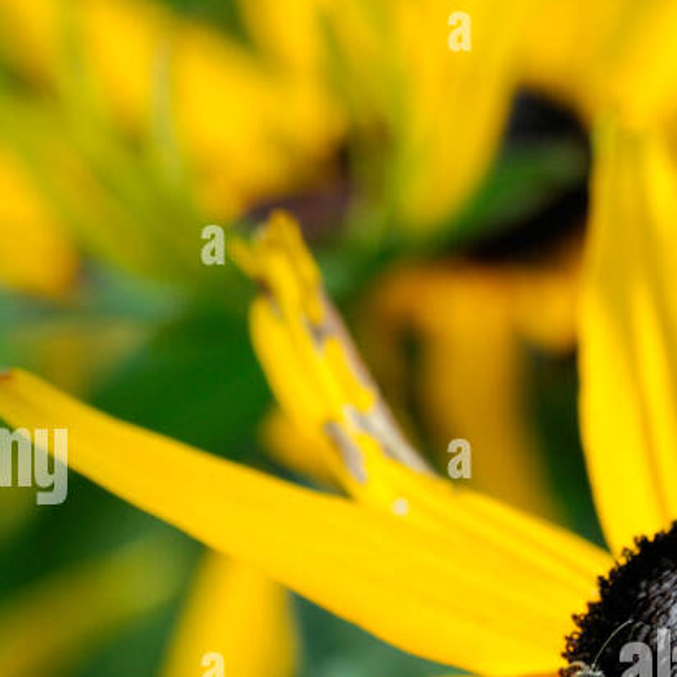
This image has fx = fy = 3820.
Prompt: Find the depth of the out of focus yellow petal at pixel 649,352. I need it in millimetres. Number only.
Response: 211

